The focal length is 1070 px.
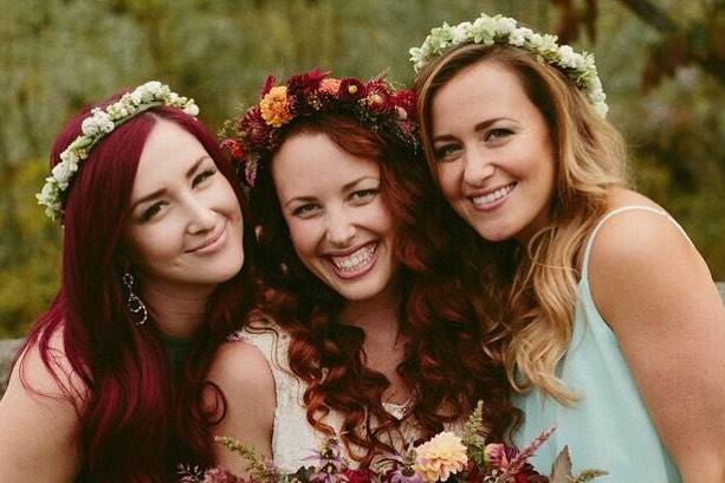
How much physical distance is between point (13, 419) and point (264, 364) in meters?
0.81

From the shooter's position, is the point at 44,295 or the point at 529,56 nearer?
the point at 529,56

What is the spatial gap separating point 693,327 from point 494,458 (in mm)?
823

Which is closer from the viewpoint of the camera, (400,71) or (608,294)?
(608,294)

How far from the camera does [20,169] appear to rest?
20.6ft

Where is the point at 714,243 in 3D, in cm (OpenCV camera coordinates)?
(218, 1, 659)

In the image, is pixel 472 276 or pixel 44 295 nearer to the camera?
pixel 472 276

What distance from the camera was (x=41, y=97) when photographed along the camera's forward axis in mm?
5879

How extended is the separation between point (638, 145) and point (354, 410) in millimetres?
3554

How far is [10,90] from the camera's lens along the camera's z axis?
19.4 ft

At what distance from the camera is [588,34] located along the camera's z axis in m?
5.54

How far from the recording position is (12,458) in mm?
3377

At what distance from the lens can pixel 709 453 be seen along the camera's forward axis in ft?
10.3

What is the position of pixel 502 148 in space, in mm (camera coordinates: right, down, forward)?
(433, -288, 3307)

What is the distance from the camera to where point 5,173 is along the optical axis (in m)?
6.37

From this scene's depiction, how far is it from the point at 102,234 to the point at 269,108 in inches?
26.2

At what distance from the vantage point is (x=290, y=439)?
348 centimetres

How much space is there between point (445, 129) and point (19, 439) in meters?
1.67

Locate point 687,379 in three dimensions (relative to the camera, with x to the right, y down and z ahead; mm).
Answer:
(949, 402, 3109)

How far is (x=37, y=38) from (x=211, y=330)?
3.03 m

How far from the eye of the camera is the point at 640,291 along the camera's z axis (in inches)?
122
